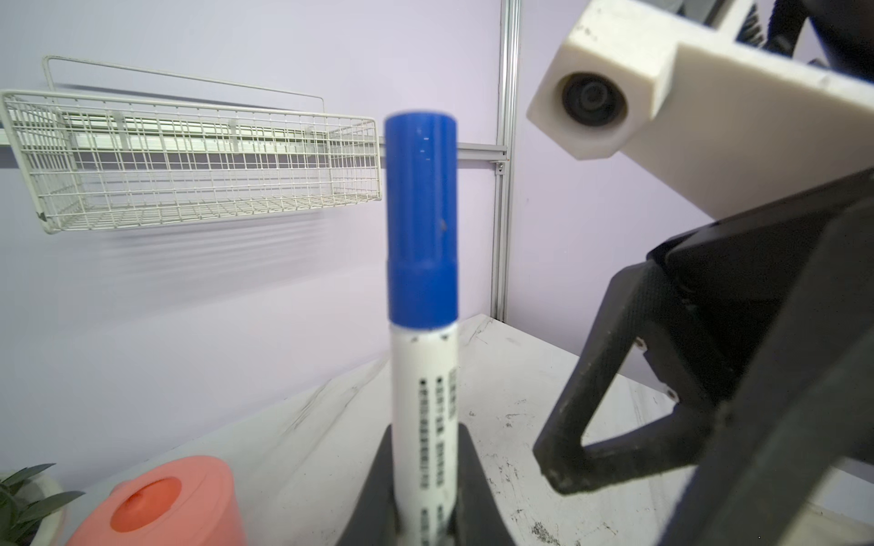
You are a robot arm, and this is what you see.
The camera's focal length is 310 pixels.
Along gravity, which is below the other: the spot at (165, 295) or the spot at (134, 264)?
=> spot at (165, 295)
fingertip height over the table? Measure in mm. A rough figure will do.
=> 263
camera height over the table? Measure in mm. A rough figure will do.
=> 339
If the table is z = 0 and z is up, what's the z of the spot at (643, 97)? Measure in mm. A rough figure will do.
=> 355
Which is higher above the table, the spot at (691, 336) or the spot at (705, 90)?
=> spot at (705, 90)
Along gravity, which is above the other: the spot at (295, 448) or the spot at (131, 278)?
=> spot at (131, 278)
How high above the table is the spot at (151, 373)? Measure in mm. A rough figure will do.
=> 105
